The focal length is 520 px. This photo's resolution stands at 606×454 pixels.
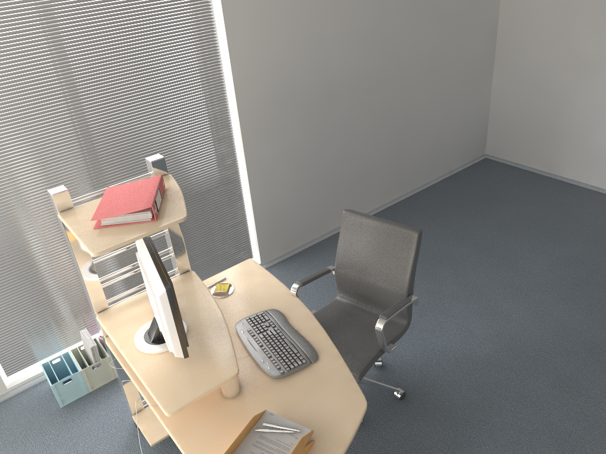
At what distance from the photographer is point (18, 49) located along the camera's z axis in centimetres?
282

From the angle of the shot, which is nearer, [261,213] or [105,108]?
[105,108]

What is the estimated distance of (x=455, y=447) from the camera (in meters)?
2.82

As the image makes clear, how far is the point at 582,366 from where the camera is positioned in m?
3.22

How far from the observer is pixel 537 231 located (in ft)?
14.9

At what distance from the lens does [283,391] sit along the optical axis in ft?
7.57

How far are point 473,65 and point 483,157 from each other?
43.7 inches

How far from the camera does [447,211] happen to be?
4970 millimetres

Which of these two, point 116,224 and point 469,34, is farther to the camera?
point 469,34

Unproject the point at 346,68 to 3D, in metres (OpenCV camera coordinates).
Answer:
(0.35, -1.27, 4.22)

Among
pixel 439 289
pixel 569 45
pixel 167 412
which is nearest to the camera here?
pixel 167 412

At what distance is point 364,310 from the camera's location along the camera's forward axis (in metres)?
3.08

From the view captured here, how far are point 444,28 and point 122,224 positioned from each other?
3.77 metres

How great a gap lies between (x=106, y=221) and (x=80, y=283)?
1556 mm

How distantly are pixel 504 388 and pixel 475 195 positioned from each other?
249cm

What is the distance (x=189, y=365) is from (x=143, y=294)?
637mm

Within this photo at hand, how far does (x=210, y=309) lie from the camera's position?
102 inches

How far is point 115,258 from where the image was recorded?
3.62 metres

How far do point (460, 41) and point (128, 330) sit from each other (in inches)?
161

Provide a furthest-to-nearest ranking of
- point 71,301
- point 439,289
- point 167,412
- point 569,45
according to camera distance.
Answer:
point 569,45 > point 439,289 > point 71,301 > point 167,412

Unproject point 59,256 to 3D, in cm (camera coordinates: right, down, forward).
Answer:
(-156, 19, 337)

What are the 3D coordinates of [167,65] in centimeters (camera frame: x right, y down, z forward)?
(-87, -103, 337)
